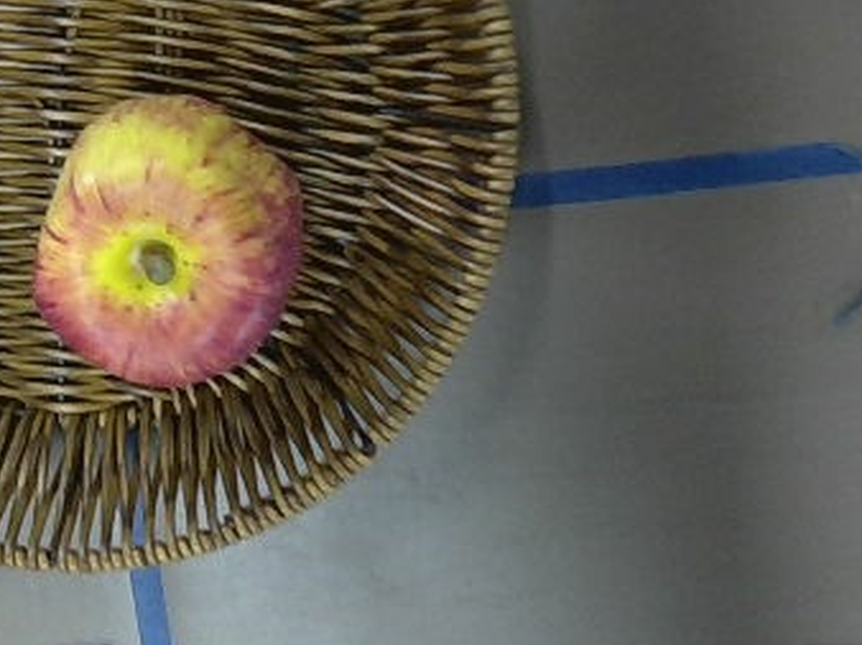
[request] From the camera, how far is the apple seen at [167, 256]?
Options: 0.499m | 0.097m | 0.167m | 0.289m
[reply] 0.289m
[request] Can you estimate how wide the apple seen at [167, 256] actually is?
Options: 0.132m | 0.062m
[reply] 0.062m
